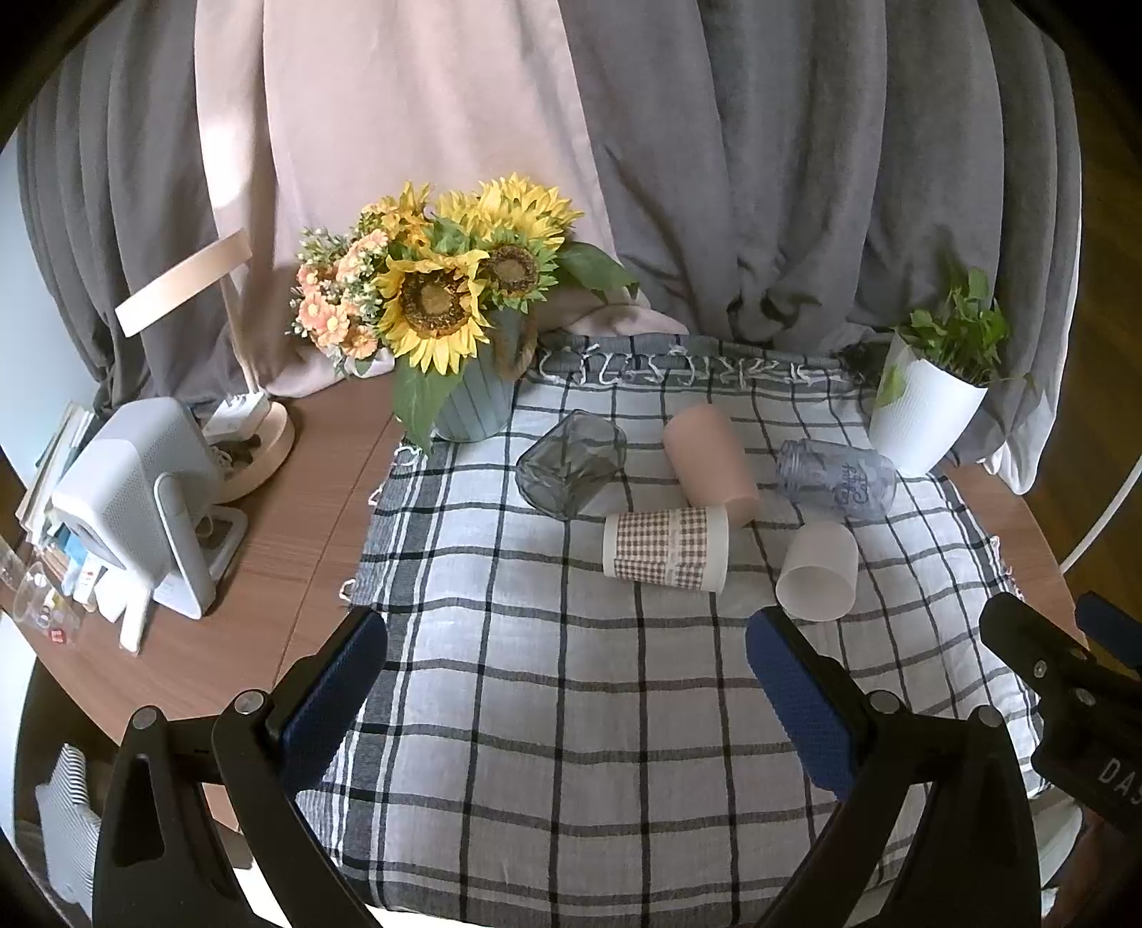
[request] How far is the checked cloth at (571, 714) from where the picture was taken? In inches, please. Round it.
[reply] around 11 inches
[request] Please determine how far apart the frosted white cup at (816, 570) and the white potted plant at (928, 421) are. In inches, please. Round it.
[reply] around 11 inches
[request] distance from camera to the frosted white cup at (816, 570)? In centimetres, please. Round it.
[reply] around 29 centimetres
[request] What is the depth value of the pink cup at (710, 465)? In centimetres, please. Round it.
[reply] around 37 centimetres
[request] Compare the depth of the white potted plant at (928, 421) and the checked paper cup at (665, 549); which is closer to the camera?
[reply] the checked paper cup
